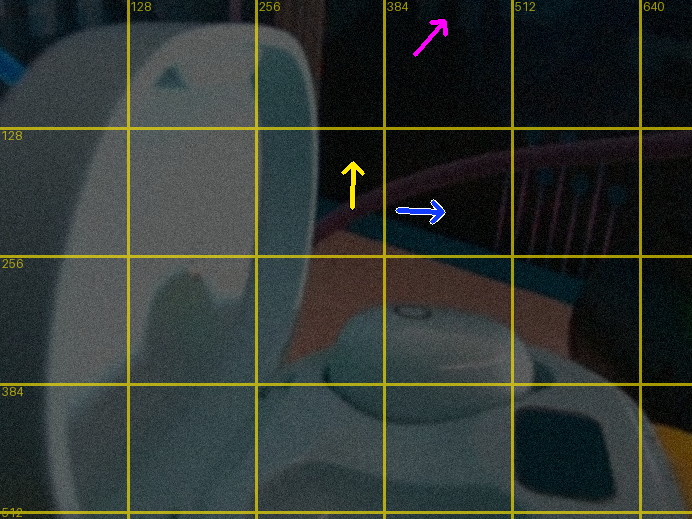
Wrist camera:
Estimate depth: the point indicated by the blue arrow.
Close to 84.1 centimeters.
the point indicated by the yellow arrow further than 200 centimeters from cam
no
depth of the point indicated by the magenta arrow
I'd estimate 75.8 centimeters.
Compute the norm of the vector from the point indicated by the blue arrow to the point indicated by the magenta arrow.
It comes to 20.2 centimeters.
